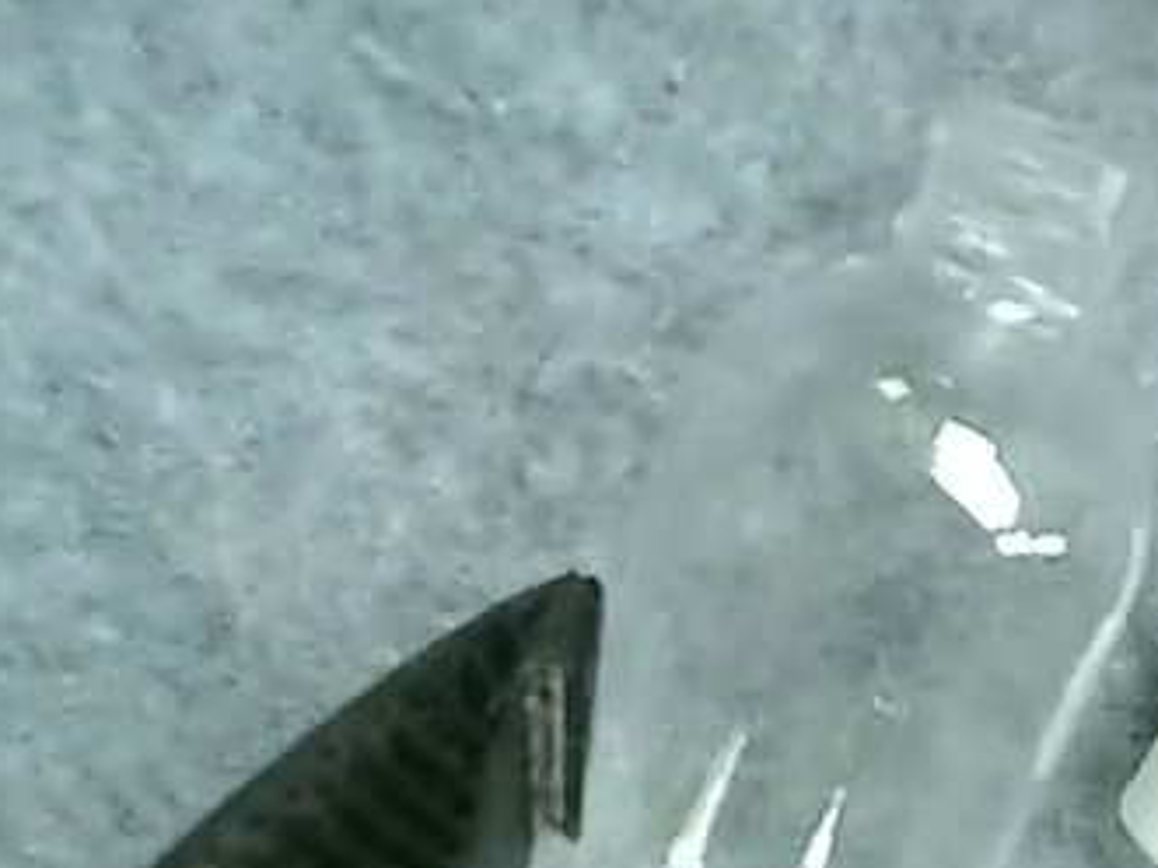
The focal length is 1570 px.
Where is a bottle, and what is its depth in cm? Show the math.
Pixel: (883, 551)
Endpoints: (614, 572), (1052, 776)
Apparent span = sqrt((1052 - 614)**2 + (776 - 572)**2) = 483 px
Actual span ~ 5.1 cm
Distance = focal length * actual span / apparent span = 1570 * 5.1 / 483 = 16.6 cm
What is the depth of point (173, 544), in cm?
15.5
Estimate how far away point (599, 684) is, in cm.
16.1
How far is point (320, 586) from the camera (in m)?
0.157
